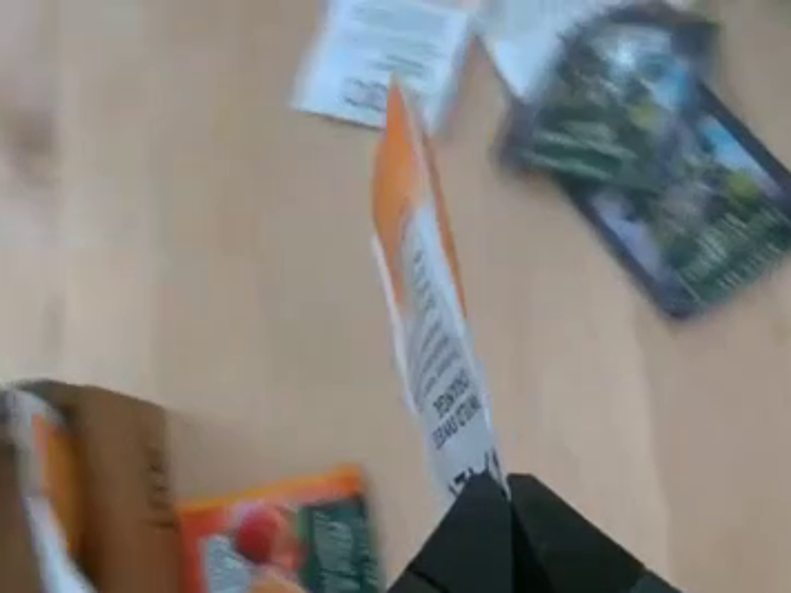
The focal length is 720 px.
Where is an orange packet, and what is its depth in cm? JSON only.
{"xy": [281, 580], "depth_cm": 26.4}
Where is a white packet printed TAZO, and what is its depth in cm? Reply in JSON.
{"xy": [445, 385], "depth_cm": 11.4}
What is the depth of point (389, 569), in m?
0.260
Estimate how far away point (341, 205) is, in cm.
28.9
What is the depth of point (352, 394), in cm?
27.5
